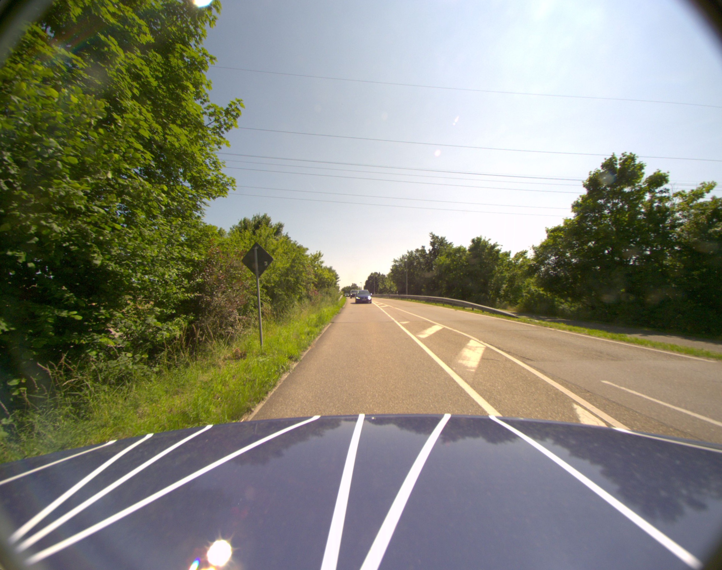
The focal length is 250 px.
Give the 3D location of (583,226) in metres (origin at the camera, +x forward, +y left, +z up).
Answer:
(14.67, -12.79, 3.52)

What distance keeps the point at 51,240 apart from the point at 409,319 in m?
12.6

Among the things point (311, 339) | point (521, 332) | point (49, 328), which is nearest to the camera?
point (49, 328)

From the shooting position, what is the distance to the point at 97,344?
377cm

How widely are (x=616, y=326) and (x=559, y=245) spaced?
6.15m

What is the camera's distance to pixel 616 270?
1399cm

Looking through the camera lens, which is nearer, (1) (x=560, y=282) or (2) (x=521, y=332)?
(2) (x=521, y=332)

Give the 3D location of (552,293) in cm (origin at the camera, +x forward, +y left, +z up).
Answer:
(1845, -1383, -40)

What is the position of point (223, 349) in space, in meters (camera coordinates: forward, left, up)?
(6.74, 3.69, -1.65)

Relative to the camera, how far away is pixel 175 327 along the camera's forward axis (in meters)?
5.43

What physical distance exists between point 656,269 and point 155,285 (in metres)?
20.5

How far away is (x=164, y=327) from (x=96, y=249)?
124 inches

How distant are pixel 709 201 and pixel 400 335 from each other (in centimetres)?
1521

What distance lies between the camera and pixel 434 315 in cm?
1529

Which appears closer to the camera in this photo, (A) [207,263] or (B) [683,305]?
(A) [207,263]

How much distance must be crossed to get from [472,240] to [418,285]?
2079cm

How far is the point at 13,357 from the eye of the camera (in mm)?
2838

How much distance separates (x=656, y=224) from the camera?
12.3 meters

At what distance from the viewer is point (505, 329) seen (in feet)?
33.6

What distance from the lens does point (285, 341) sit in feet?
24.3

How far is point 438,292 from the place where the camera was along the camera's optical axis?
125 feet

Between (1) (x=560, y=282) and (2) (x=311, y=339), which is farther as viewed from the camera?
(1) (x=560, y=282)

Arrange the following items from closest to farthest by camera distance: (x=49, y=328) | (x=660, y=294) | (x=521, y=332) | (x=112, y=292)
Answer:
(x=49, y=328), (x=112, y=292), (x=521, y=332), (x=660, y=294)
